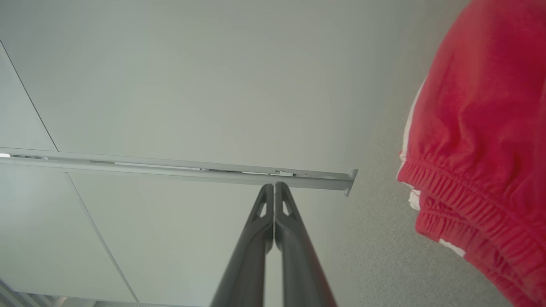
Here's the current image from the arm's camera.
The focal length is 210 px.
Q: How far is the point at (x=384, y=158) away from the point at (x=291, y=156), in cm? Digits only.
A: 44.6
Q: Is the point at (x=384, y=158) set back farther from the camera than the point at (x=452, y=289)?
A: yes
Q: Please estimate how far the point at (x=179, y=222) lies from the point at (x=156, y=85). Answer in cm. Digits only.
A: 57.7
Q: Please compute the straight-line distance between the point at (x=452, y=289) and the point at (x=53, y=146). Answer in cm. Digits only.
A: 116.9
